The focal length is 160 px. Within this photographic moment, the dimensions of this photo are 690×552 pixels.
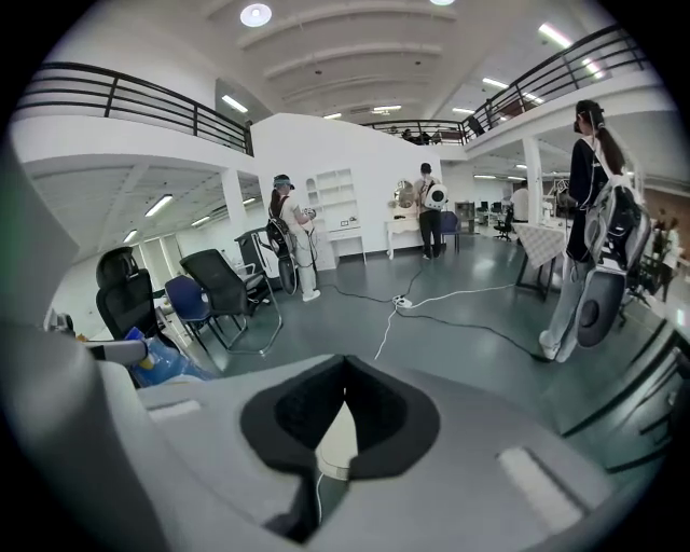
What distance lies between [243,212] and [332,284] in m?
2.224

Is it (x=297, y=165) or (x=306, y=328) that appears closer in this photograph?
(x=306, y=328)

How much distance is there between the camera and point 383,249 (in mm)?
3642

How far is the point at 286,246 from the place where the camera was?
1872mm

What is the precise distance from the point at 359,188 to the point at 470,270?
8.434ft

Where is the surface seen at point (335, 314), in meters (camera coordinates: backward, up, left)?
(-1.764, -0.432, 0.114)

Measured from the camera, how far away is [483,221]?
5886 millimetres

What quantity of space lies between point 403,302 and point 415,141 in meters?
5.576

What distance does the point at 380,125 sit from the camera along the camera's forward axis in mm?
4212

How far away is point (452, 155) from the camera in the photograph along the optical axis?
155.43 inches

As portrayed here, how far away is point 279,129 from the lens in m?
2.712

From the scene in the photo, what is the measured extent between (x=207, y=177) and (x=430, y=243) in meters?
5.079

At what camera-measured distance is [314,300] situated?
7.093ft

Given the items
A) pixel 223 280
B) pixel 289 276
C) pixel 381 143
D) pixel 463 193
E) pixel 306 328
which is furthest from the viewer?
pixel 463 193

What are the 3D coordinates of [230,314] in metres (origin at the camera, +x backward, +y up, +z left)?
(-1.214, -0.338, 0.999)

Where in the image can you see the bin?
[337,438]

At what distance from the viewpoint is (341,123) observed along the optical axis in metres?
2.672

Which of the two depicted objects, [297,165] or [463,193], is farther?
[463,193]
